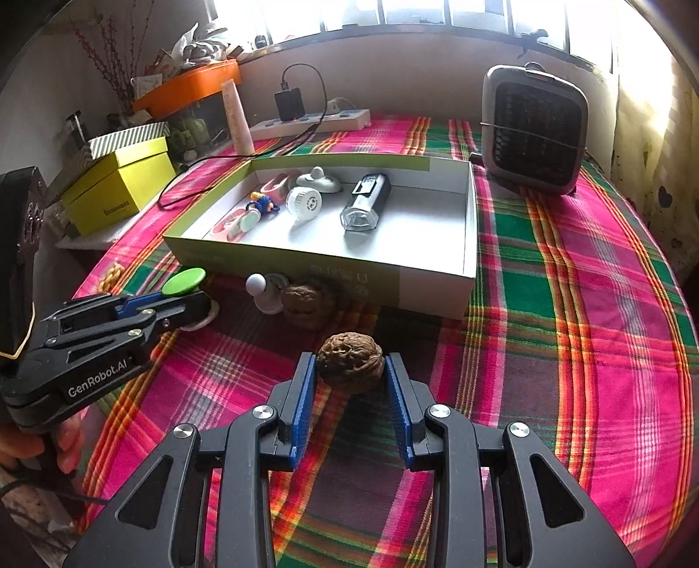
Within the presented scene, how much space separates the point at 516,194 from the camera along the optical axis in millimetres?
222

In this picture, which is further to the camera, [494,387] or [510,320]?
[510,320]

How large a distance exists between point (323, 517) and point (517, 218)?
0.256m

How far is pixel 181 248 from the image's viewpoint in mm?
192

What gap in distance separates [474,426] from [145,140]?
61.4cm

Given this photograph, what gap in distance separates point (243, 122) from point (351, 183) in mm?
269

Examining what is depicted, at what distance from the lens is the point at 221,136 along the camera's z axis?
52.4cm

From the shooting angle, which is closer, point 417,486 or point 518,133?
point 417,486

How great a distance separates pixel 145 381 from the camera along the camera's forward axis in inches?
5.62

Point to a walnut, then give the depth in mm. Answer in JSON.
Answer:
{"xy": [351, 361], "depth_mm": 105}

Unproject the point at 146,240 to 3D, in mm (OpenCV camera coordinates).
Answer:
(-262, -68, 275)

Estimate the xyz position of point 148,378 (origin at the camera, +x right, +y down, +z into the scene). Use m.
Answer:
(-0.139, 0.060, 0.144)

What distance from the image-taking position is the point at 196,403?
13.1 cm

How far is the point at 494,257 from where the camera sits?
17.2cm

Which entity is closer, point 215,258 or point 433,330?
point 433,330

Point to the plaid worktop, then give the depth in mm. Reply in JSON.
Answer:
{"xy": [568, 350], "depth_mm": 116}

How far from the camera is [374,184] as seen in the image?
20.8cm

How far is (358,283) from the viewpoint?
148mm

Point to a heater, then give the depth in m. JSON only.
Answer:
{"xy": [535, 131], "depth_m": 0.177}

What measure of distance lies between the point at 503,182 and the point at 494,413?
239mm
